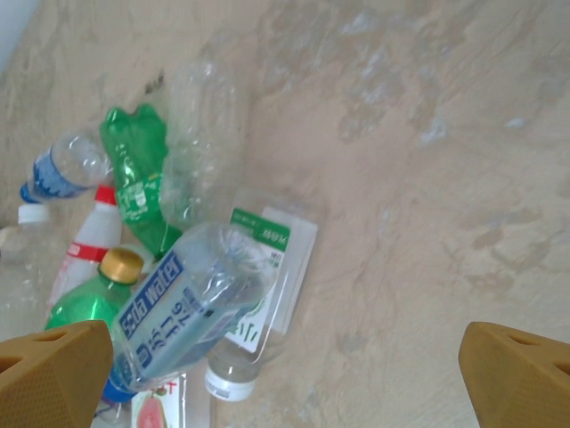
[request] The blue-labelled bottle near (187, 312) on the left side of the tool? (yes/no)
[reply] yes
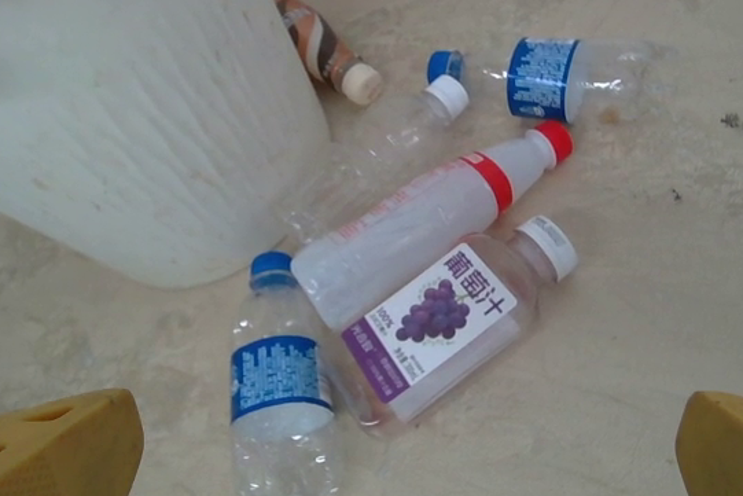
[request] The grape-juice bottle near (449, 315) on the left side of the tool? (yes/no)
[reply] no
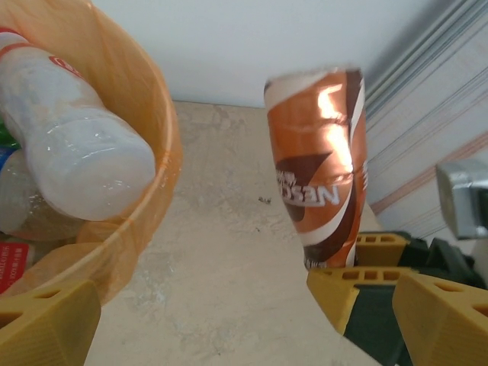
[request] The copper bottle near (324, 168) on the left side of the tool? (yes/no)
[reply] no
